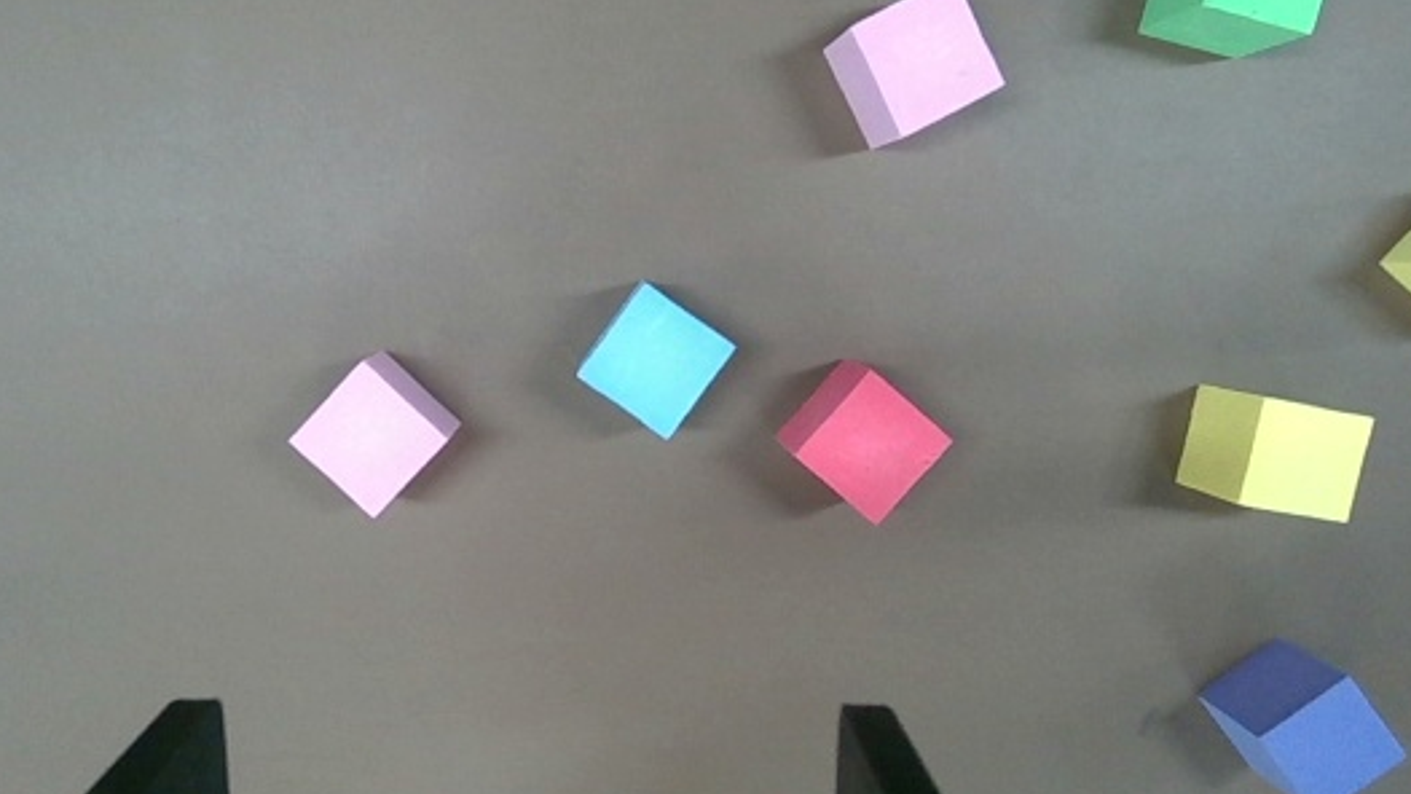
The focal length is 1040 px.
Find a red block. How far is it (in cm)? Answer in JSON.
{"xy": [851, 433], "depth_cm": 55.5}
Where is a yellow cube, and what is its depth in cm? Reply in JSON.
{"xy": [1259, 451], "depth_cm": 55.4}
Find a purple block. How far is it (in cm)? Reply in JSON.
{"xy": [1294, 714], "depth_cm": 57.4}
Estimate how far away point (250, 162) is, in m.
0.596
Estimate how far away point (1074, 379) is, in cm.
61.3
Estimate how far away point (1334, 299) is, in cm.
61.0
